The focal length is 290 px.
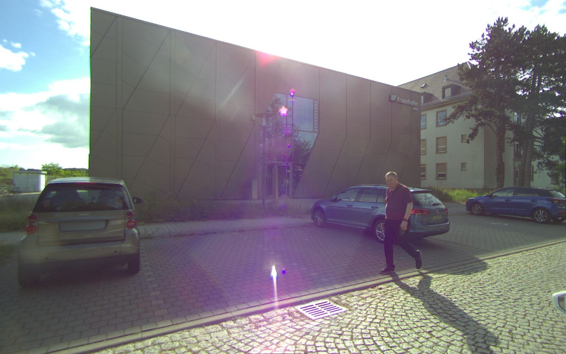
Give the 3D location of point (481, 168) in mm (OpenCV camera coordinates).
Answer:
(23593, -1196, 34925)

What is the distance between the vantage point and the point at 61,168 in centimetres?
7505

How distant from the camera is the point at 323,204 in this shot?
31.5 feet

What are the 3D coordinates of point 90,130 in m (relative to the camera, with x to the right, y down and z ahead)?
(-10.20, -2.46, 15.23)

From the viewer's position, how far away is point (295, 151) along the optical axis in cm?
4686

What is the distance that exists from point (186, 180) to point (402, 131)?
20.4 m

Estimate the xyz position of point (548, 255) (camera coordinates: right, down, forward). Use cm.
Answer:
(578, 161, 637)

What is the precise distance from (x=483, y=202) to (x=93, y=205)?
52.7 ft

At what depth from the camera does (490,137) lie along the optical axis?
35.9m

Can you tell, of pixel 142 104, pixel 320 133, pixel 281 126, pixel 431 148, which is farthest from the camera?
pixel 431 148

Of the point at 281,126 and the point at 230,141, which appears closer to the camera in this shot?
the point at 230,141

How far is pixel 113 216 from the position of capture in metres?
4.60

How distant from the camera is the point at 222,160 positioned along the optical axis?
741 inches

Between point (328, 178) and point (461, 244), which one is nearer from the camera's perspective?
point (461, 244)

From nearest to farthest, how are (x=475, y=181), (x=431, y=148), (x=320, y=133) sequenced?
(x=320, y=133)
(x=475, y=181)
(x=431, y=148)

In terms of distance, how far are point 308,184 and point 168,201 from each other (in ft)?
42.1

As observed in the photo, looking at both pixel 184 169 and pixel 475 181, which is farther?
pixel 475 181

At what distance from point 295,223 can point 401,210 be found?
5.13 m

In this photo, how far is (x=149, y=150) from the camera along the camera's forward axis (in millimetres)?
16643

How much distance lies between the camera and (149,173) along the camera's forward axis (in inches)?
655

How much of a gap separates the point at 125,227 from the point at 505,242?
9.18 m

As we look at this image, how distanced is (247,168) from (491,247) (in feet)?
48.4

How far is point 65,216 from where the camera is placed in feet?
14.1
